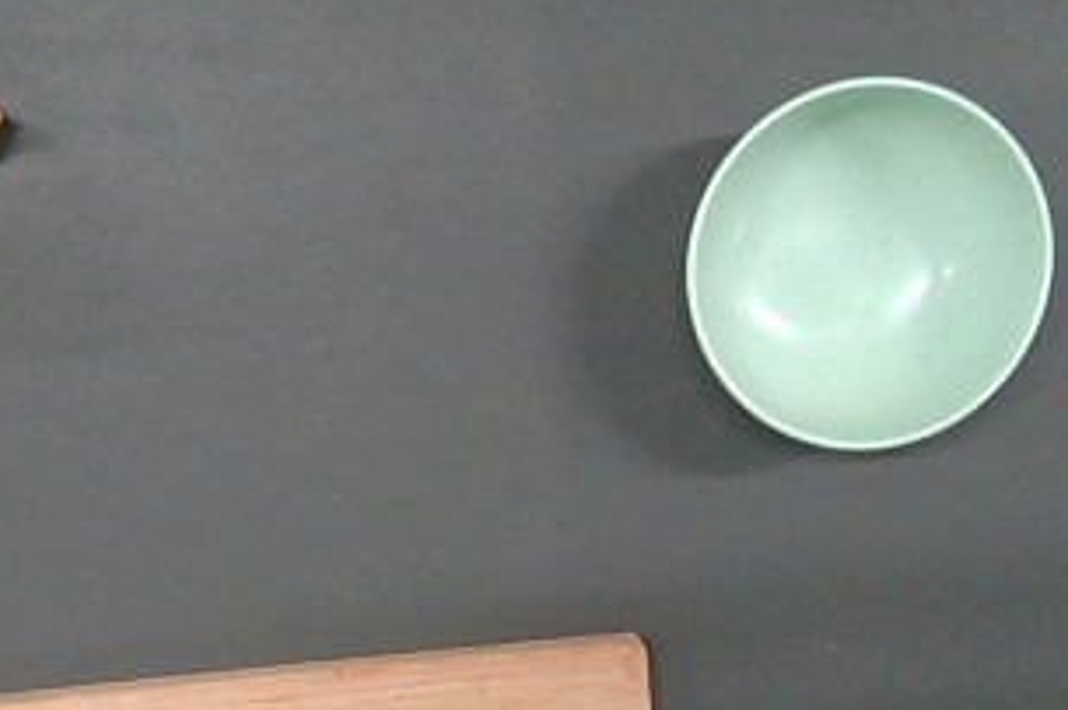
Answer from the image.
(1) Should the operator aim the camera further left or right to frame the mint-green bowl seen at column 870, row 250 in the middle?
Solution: right
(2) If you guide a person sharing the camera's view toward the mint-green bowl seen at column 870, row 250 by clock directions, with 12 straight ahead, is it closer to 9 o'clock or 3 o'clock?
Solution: 3 o'clock
